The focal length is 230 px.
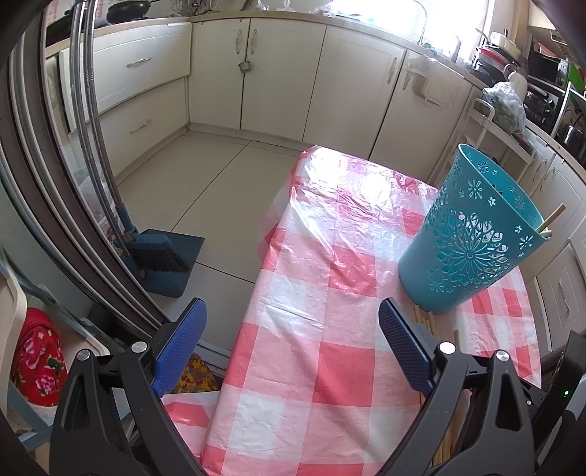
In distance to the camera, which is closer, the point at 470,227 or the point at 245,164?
the point at 470,227

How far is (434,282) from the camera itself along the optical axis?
0.627ft

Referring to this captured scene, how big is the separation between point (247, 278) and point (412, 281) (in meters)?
0.561

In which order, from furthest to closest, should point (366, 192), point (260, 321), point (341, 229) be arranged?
1. point (366, 192)
2. point (341, 229)
3. point (260, 321)

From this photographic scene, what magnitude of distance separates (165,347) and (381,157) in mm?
1238

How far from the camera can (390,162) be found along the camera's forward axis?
108.8 centimetres

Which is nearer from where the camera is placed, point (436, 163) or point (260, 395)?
point (260, 395)

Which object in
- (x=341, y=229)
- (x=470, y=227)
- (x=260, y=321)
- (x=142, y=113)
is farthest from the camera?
(x=142, y=113)

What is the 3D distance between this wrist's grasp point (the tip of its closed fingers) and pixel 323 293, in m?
0.092

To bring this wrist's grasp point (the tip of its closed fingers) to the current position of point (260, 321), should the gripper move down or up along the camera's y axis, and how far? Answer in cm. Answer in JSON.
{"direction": "down", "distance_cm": 3.8}

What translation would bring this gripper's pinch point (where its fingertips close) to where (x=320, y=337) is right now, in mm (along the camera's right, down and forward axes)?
(26, 53, 55)

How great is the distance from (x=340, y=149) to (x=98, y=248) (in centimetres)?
115.7

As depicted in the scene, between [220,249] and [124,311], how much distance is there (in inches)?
18.17

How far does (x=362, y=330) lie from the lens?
0.641 ft

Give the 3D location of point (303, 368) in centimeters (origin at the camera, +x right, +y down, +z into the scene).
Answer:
(1.0, 10.7, 16.4)

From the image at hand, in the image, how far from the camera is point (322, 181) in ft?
1.080

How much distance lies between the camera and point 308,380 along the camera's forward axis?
0.158 metres

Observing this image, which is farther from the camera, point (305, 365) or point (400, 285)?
point (400, 285)

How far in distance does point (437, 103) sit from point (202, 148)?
1221 millimetres

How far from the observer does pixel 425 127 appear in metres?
0.871

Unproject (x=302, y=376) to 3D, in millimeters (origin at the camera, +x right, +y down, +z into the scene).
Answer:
(9, 113, 159)

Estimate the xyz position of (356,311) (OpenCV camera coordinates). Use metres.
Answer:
(0.064, 0.072, 0.208)

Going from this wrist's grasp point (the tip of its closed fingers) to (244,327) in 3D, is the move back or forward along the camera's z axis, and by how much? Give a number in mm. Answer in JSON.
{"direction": "forward", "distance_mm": 48}

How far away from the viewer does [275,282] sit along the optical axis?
8.39 inches

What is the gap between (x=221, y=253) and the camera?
2.429 feet

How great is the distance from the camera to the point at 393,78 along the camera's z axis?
76.0 centimetres

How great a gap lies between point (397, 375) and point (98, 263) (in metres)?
0.374
